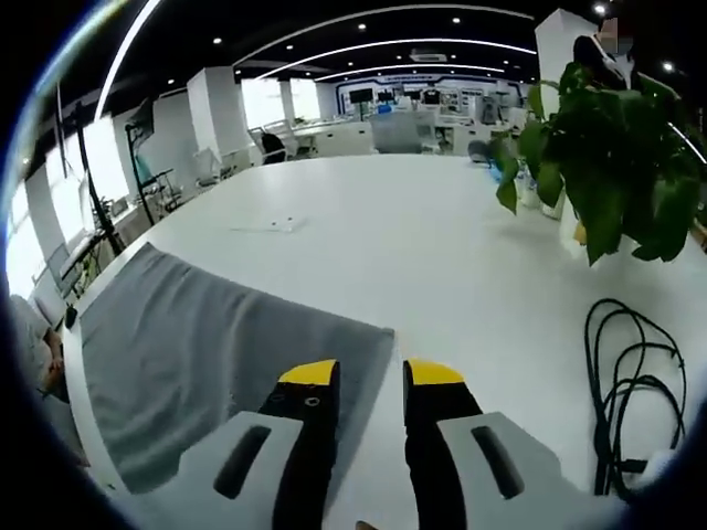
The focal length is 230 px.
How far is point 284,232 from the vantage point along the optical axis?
1.304 ft

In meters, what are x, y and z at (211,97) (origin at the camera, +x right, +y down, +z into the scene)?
(-2.809, -2.904, 2.795)

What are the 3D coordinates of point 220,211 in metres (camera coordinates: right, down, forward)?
(-0.413, -0.129, 0.563)

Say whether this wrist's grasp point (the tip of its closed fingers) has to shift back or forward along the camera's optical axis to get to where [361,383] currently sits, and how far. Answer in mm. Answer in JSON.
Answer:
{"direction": "forward", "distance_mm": 44}

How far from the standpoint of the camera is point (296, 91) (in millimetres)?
4927

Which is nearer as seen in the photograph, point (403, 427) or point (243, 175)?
point (403, 427)

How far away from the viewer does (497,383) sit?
0.492ft

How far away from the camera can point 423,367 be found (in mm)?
95

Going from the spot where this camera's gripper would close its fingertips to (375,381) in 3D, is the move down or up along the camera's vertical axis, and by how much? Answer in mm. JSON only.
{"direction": "down", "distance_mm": 47}

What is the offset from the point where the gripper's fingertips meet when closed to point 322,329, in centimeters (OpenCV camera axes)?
(-5.5, 1.7, 9.4)

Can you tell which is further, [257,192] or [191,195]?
[191,195]

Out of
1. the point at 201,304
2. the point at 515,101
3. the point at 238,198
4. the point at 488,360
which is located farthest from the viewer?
the point at 515,101

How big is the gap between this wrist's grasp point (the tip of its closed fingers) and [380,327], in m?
0.090

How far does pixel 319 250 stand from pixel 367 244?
70 mm

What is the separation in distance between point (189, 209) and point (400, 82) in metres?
6.494

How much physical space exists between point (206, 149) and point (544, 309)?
12.669 ft

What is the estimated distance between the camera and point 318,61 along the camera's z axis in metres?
4.372

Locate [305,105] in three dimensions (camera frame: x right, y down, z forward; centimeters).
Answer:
(-165.2, -416.0, 527.9)

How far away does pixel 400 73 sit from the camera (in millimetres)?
4859

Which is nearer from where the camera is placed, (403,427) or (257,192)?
(403,427)

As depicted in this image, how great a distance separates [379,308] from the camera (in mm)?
236

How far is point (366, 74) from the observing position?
506.8cm

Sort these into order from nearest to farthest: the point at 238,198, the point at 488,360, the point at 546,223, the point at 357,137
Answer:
the point at 488,360 → the point at 546,223 → the point at 238,198 → the point at 357,137

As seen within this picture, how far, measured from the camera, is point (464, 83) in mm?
4558

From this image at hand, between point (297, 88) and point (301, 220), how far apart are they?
659.3 cm

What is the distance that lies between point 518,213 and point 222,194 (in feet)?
2.959

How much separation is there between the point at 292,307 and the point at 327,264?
0.082 meters
